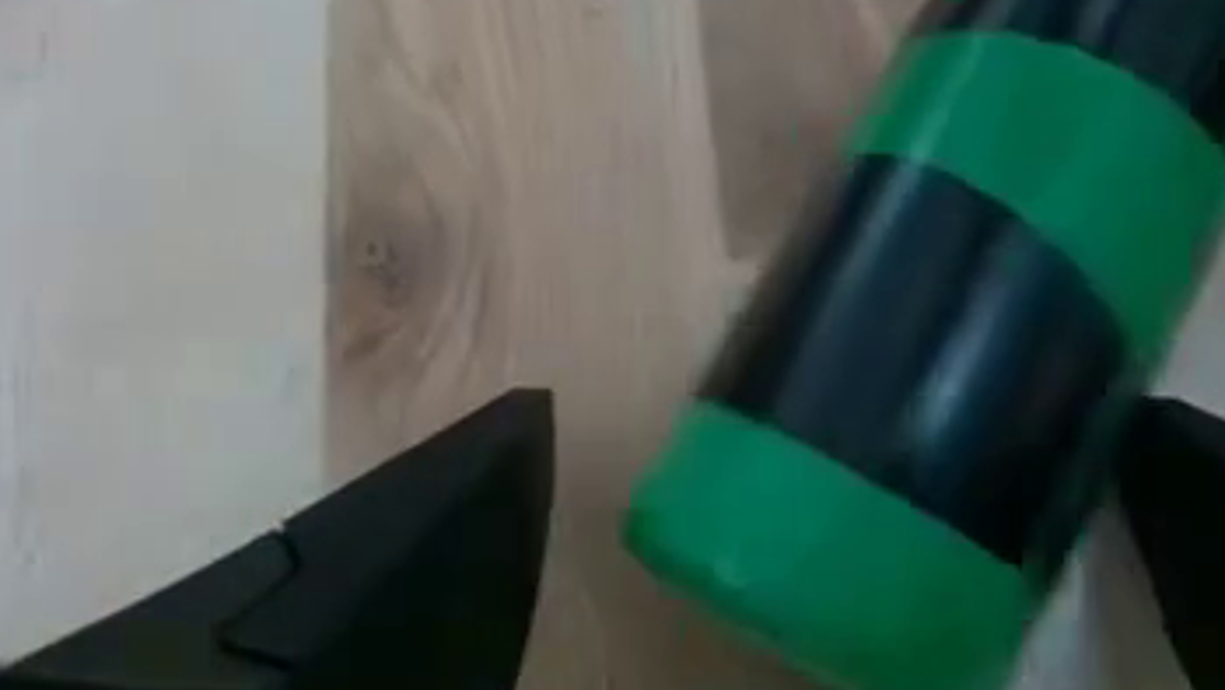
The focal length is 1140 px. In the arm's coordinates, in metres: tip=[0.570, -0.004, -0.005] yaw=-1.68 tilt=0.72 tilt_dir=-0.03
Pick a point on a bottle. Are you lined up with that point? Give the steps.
Bottle: at (869, 488)
Where the gripper would land if it went straight down: (855, 438)
Offset right in the image ≈ 0.001 m
Offset up in the image ≈ -0.008 m
Image right, in the arm's axes = (cos(yaw), sin(yaw)) = (cos(-1.68), sin(-1.68)) = (-0.109, -0.994)
Image up, in the arm's axes = (-sin(yaw), cos(yaw)) = (0.994, -0.109)
Move = offset right × image right + offset up × image up = 0.001 × (-0.109, -0.994) + (-0.008) × (0.994, -0.109) = (-0.008, 0.000) m
Goal = tip + move = (0.570, -0.004) + (-0.008, 0.000) = (0.562, -0.004) m
Length of the move = √((-0.008)² + 0.000²) = 0.008 m
Lined up (within 0.02 m)? 0.008 < 0.02, so yes
